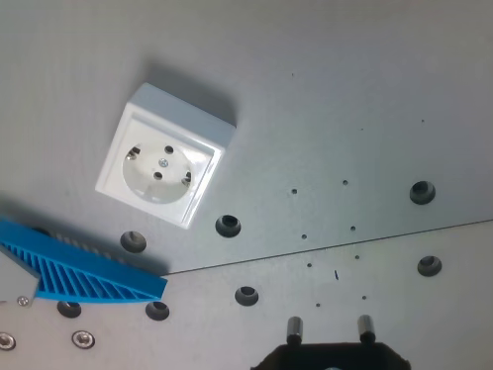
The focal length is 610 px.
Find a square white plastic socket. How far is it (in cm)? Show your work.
Pixel: (168, 147)
Edge pixels: (138, 208), (187, 103)
Size in pixels = sqrt((187 - 138)^2 + (208 - 103)^2) = 116 px
Actual size ≈ 7.2 cm
Distance = focal length * actual size / size in pixels = 610 * 7.2 / 116 = 37.9 cm
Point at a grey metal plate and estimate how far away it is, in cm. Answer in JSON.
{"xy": [377, 94], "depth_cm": 39.0}
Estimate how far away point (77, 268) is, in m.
0.408
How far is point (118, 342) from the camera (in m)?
0.477
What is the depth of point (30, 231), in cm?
41.6
